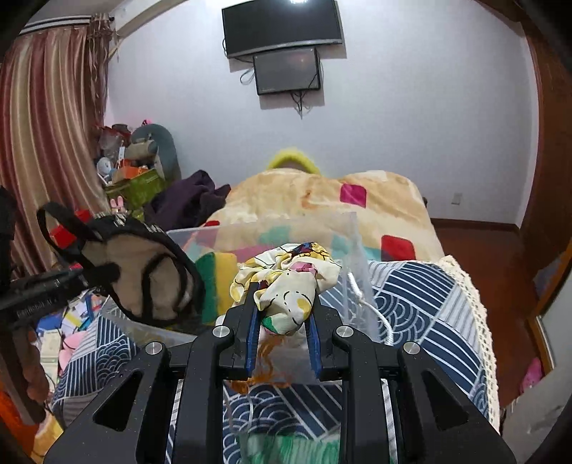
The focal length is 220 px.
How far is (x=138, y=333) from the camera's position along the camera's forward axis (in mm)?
158

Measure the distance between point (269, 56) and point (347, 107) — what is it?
0.583 m

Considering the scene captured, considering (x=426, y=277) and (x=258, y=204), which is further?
(x=258, y=204)

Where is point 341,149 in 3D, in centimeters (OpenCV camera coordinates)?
(40.5, -57.4, 132.9)

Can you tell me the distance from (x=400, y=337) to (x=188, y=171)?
1821 mm

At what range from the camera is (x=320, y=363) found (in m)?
0.065

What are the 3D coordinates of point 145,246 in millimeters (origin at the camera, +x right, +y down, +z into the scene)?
(-101, 7, 144)

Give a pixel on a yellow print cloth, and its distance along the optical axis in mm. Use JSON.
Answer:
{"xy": [286, 282], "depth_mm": 103}

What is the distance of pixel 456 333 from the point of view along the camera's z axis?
13.9cm

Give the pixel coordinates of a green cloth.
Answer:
[286, 448]

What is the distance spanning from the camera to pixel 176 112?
4.507ft

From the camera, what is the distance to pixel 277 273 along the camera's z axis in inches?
4.49

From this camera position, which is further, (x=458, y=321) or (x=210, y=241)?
(x=210, y=241)

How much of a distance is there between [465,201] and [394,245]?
4.817 ft

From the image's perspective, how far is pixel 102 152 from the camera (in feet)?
4.555

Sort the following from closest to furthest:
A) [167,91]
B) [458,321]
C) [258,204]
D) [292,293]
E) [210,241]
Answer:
[292,293], [458,321], [210,241], [258,204], [167,91]

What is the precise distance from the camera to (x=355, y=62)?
97.8 cm

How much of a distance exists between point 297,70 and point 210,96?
64.0 centimetres

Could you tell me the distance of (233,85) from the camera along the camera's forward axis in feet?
3.972
